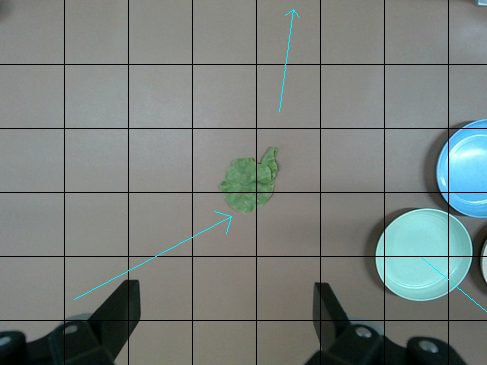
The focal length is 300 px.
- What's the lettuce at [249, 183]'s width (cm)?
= 11.9
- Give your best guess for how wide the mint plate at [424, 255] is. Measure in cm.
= 19.9
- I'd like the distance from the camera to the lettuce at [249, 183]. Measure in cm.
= 61.1
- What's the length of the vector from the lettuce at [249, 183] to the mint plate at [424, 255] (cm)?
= 40.3
